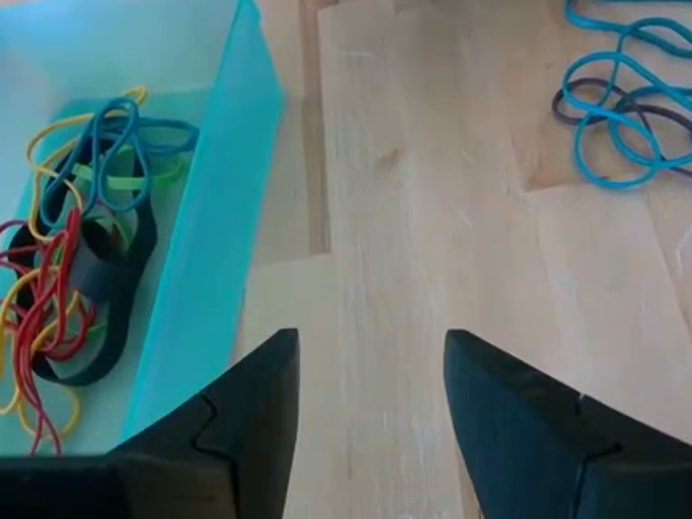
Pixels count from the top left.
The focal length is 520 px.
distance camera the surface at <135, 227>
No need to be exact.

Roughly 26 centimetres

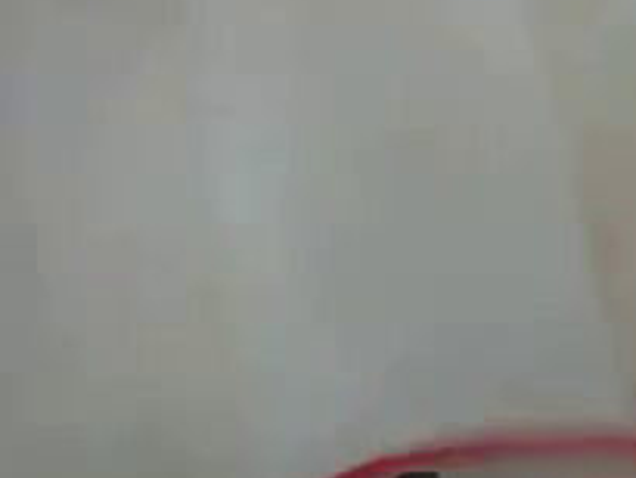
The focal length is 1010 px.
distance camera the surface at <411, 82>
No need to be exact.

Roughly 13 centimetres

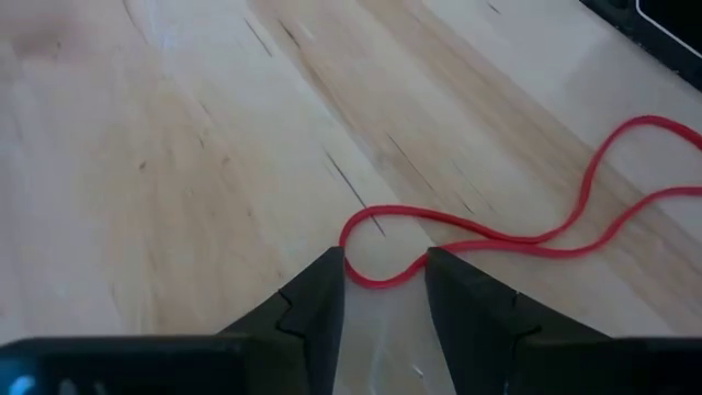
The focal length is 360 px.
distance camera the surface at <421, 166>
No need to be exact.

Roughly 12 centimetres

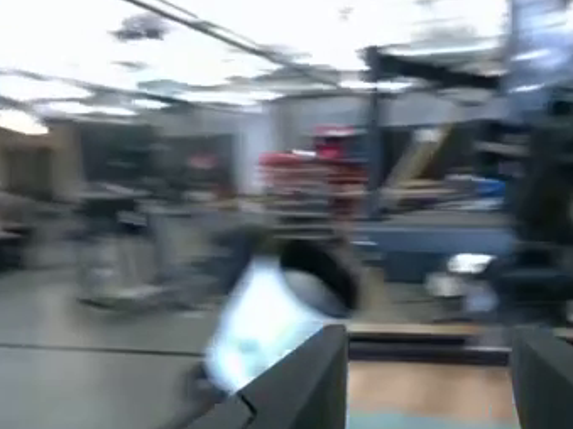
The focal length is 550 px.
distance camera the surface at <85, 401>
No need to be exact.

Roughly 233 centimetres

